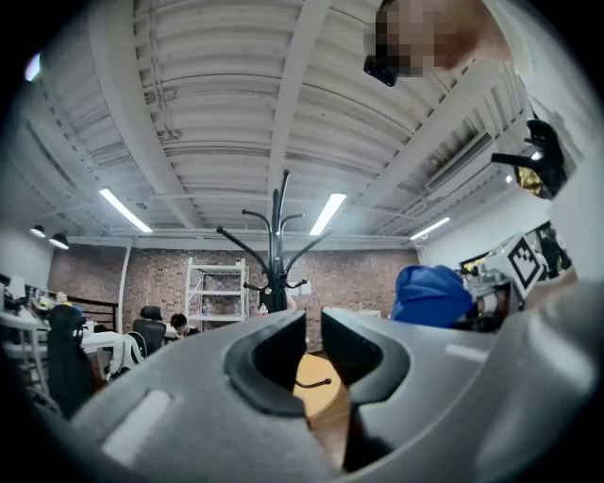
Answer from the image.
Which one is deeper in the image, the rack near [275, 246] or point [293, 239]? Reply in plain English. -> Of point [293, 239] and the rack near [275, 246], the one sitting further away is point [293, 239].
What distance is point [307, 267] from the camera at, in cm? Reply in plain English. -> From the viewpoint of this photo, point [307, 267] is 302.8 cm away.
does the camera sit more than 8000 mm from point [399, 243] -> No
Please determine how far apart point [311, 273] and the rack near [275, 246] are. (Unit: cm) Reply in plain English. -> The rack near [275, 246] lies at a distance from point [311, 273] of about 265.9 cm.
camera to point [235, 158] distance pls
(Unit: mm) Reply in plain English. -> The camera sees point [235, 158] at a depth of 1478 mm.
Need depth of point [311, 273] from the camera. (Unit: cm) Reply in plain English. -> The range from the camera to point [311, 273] is 300.0 cm.
